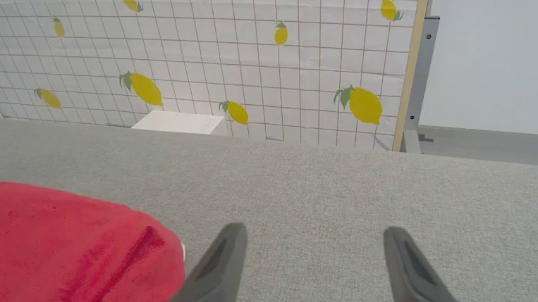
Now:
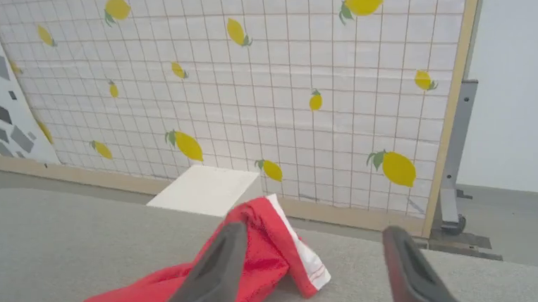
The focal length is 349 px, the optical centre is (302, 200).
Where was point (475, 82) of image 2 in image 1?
[437, 19]
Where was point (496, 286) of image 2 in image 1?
[468, 170]
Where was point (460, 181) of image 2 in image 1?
[422, 122]
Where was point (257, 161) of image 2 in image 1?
[221, 103]
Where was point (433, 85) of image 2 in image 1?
[398, 15]
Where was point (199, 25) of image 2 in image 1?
out of view
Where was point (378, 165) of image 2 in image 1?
[345, 103]
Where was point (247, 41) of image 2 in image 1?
out of view
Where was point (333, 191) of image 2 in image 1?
[301, 132]
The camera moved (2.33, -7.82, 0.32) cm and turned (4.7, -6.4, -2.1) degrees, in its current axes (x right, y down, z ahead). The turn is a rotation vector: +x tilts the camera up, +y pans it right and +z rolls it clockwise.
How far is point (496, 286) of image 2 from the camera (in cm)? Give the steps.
In image 1: (468, 170)
Lens distortion: small
Without the rotation = (468, 170) rotated by (-4.7, 6.4, 2.1) degrees = (519, 205)
Disparity in y = 205 - 286 = -81 px
Pixels from centre = 205 - 200 = 5 px
Depth = (focal length × move down - pixels from centre × move ahead) / disparity = (349 × (-7.82) - 5 × 0.32) / (-81) = (-2729.18 - 1.6) / (-81) = -2730.78 / (-81) = 33.7 cm
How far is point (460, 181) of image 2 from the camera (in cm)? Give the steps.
In image 1: (422, 122)
Lens distortion: small
Without the rotation = (422, 122) rotated by (-4.7, 6.4, 2.1) degrees = (468, 154)
Disparity in y = 154 - 181 = -27 px
Pixels from centre = 154 - 200 = -46 px
Depth = (focal length × move down - pixels from centre × move ahead) / disparity = (349 × (-7.82) - (-46) × 0.32) / (-27) = (-2729.18 - (-14.72)) / (-27) = -2714.46 / (-27) = 100.5 cm
